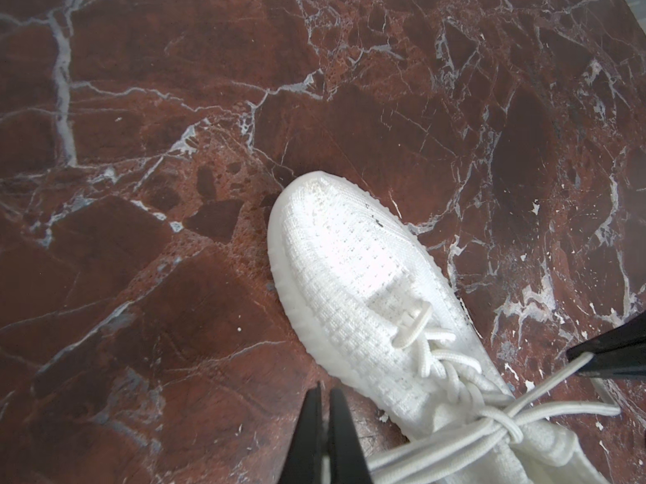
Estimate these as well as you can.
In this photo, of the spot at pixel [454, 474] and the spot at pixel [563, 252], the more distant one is the spot at pixel [563, 252].
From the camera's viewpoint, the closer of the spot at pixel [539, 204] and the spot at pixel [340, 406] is the spot at pixel [340, 406].
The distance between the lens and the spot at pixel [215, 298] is six inches.
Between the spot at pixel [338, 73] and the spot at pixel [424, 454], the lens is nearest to the spot at pixel [424, 454].
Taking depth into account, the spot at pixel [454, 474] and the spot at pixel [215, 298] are six inches apart.
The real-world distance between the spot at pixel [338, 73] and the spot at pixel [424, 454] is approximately nine inches.
